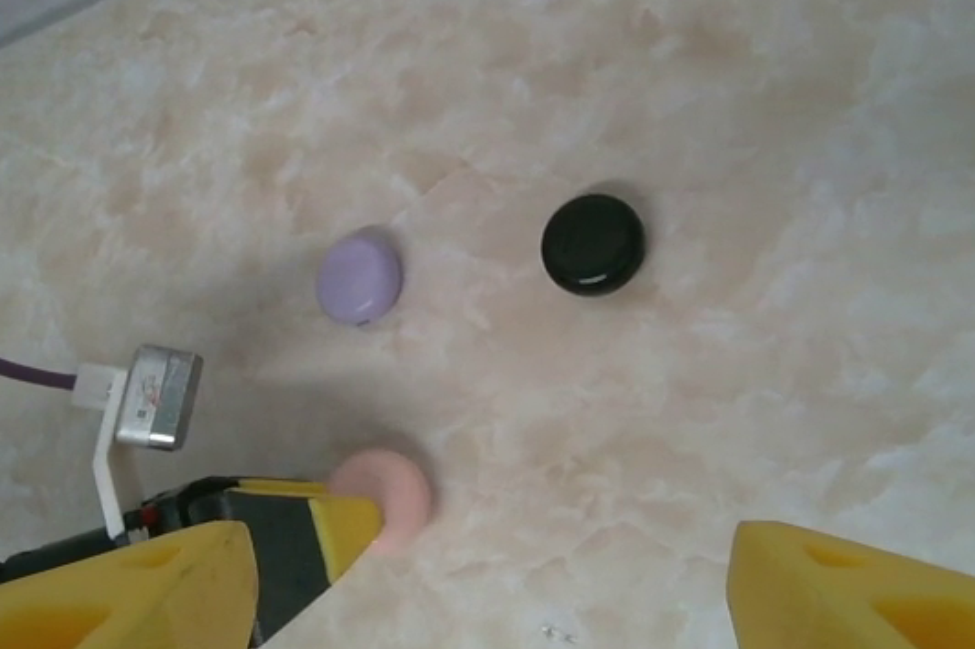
Prompt: How much jaw opening does the black case at pixel [596, 242] require?
Response: I'd estimate 4.9 centimetres.

Prompt: What's the minimum gripper opening that fits around the purple case at pixel [361, 279]?
Response: Roughly 5.0 centimetres.

Prompt: Find the depth of the purple case at pixel [361, 279].
Response: That's 38.2 centimetres.

